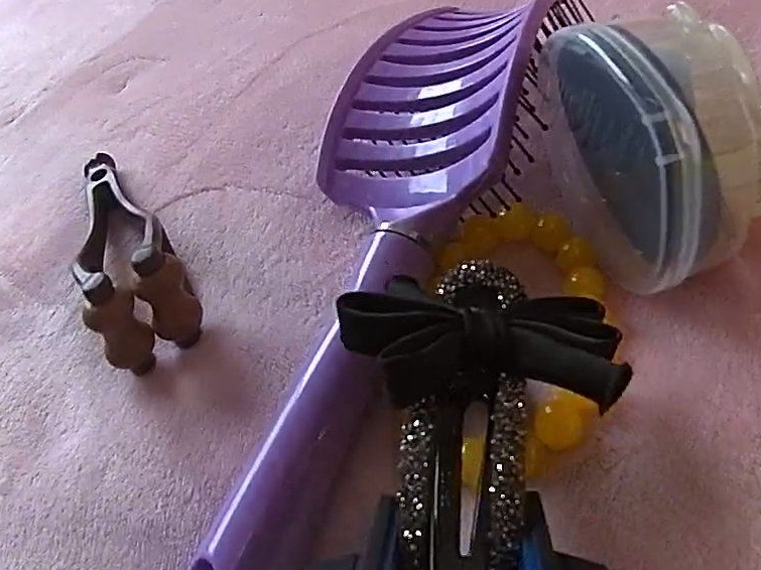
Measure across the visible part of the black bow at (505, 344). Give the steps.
True size ≈ 5.7 cm
Opposite edges: (341, 340), (616, 347)
Size in the image = √((616 − 341)² + (347 − 340)²) = 275 px
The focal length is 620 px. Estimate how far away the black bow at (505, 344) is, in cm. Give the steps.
Depth = focal length × true size ÷ size in the image = 620 × 5.7 ÷ 275 = 12.9 cm
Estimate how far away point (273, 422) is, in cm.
14.7
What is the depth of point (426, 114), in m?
0.182
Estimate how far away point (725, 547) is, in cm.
12.7
